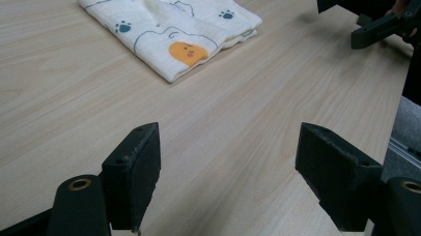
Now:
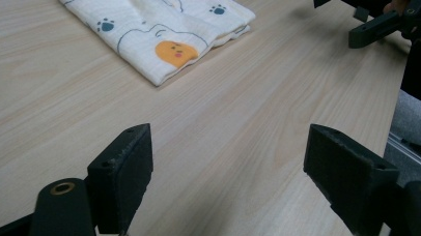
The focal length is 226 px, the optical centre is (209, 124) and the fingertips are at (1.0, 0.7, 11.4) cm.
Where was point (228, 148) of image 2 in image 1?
[236, 141]
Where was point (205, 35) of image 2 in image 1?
[215, 38]
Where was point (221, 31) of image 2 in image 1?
[230, 34]
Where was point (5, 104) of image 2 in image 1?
[33, 95]
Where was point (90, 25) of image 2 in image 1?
[109, 27]
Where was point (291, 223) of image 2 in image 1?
[290, 218]
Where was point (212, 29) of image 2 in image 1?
[221, 32]
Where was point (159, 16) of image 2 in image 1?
[172, 20]
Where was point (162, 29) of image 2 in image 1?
[175, 31]
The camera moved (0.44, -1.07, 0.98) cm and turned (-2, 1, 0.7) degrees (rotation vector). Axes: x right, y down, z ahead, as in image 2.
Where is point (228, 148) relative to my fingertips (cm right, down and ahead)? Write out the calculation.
Match in image 1: (236, 141)
Lens distortion: small
Corrected for the turn = (236, 141) rotated by (2, -1, -0.7) degrees = (232, 133)
Parallax in y = 133 - 148 = -15 px
Pixels from centre = 133 - 124 = 9 px
Depth = (focal length · move down - pixels from centre · move ahead) / parallax = (226 · (-1.07) - 9 · 0.98) / (-15) = (-241.82 - 8.82) / (-15) = -250.64 / (-15) = 16.7 cm
Right of the camera = (x - centre x) · depth / focal length = (228 - 209) · 16.7 / 226 = 1.4 cm
Down from the camera = (y - centre y) · depth / focal length = (148 - 124) · 16.7 / 226 = 1.8 cm
Offset = (right, down, depth) - fingertips = (1.4, 1.8, 16.7) - (1.0, 0.7, 11.4) = (0.4, 1.1, 5.3) cm
Is that point where the fingertips would close? no
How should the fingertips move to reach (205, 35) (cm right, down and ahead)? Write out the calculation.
Match in image 1: (215, 38)
Lens distortion: small
Corrected for the turn = (215, 38) rotated by (2, -1, -0.7) degrees = (210, 29)
Parallax in y = 29 - 35 = -6 px, too small to triangulate
Estimated depth ≈ 20.8 cm
Right of the camera = (x - centre x) · depth / focal length = (205 - 209) · 20.8 / 226 = -0.4 cm
Down from the camera = (y - centre y) · depth / focal length = (35 - 124) · 20.8 / 226 = -8.2 cm
Offset = (right, down, depth) - fingertips = (-0.4, -8.2, 20.8) - (1.0, 0.7, 11.4) = (-1.4, -8.9, 9.4) cm
Is that point where the fingertips would close? no
